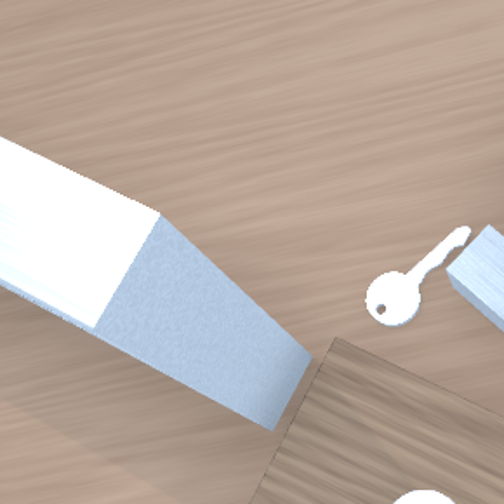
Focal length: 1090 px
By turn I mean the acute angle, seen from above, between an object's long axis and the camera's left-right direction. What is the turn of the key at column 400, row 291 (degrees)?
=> 48°.
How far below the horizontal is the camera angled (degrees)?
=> 66°.
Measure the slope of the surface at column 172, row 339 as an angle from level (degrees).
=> 90°.
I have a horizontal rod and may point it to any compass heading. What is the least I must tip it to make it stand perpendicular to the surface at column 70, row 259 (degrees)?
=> 90°.
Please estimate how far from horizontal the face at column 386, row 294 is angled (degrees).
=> 1°.
